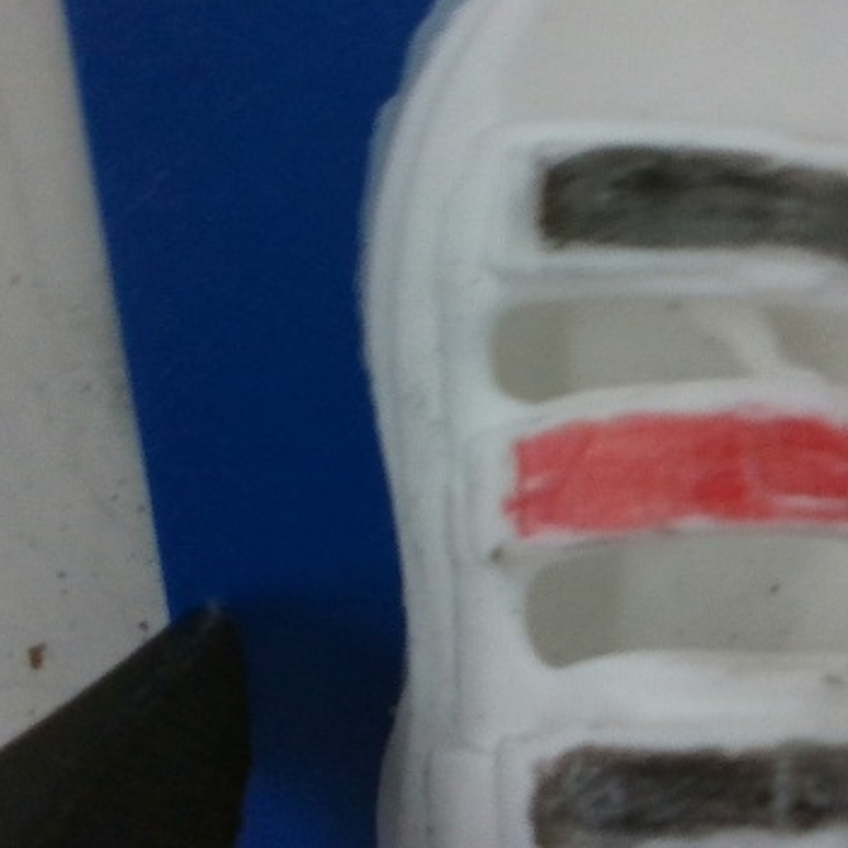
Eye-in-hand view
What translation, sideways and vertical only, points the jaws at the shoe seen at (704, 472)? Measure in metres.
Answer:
0.011 metres to the right and 0.035 metres up to line up with the shoe seen at (704, 472).
